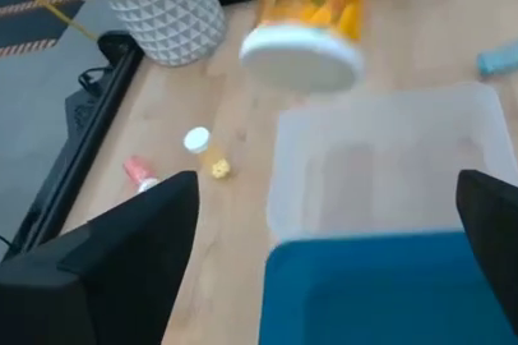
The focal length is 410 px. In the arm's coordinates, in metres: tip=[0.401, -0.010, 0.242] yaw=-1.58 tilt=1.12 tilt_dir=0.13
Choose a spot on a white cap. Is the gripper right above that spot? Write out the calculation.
White cap: pixel (296, 56)
Going straight down, the gripper lands: below the picture
Gap right in the picture: about -0.007 m
Gap up in the picture: about 0.050 m
Picture right, in the arm's axes = (cos(yaw), sin(yaw)) = (cos(-1.58), sin(-1.58)) = (-0.009, -1.000)
Picture up, in the arm's axes = (-sin(yaw), cos(yaw)) = (1.000, -0.009)
Move = gap right * picture right + gap up * picture up = -0.007 * (-0.009, -1.000) + 0.050 * (1.000, -0.009) = (0.050, 0.007) m
New position = tip + move = (0.401, -0.010) + (0.050, 0.007) = (0.451, -0.003) m
Length of the move = sqrt(0.050^2 + 0.007^2) = 0.050 m
Lined up (within 0.02 m)? 0.050 >= 0.02, so no
